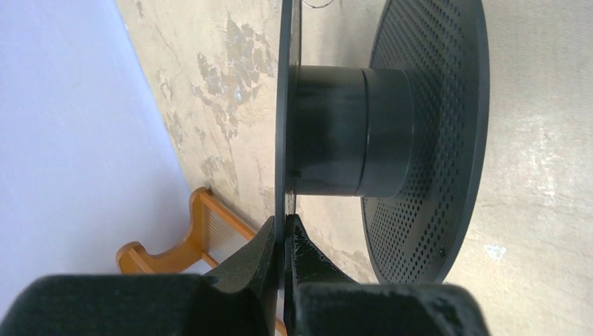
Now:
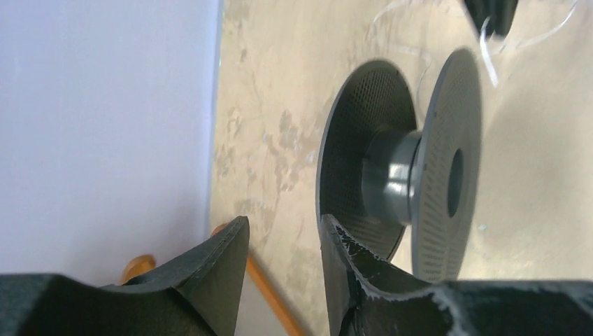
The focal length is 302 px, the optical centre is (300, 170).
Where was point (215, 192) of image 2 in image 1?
[182, 161]
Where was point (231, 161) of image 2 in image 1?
[180, 126]
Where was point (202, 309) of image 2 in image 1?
on the gripper
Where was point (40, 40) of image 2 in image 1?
out of view
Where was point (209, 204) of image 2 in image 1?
[183, 175]
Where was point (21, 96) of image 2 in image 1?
out of view
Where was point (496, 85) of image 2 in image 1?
out of view
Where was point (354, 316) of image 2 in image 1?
on the gripper
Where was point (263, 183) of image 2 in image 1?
[213, 137]
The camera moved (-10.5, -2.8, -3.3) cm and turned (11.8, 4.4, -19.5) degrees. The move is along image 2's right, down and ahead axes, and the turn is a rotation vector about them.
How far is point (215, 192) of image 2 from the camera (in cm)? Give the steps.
Same point in image 1: (182, 161)
Lens distortion: small
Corrected for the turn = (182, 161) rotated by (-11.8, -4.4, 19.5) degrees = (154, 179)
Disparity in x = 154 - 215 = -61 px
Pixels from centre = 154 - 300 = -146 px
Depth = (focal length * move right - pixels from centre * move ahead) / disparity = (302 * (-10.5) - (-146) * (-3.3)) / (-61) = (-3171 - 481.8) / (-61) = -3652.8 / (-61) = 59.9 cm
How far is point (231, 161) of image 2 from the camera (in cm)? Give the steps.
Same point in image 1: (180, 126)
Lens distortion: small
Corrected for the turn = (180, 126) rotated by (-11.8, -4.4, 19.5) degrees = (167, 145)
Disparity in x = 167 - 231 = -64 px
Pixels from centre = 167 - 300 = -133 px
Depth = (focal length * move right - pixels from centre * move ahead) / disparity = (302 * (-10.5) - (-133) * (-3.3)) / (-64) = (-3171 - 438.9) / (-64) = -3609.9 / (-64) = 56.4 cm
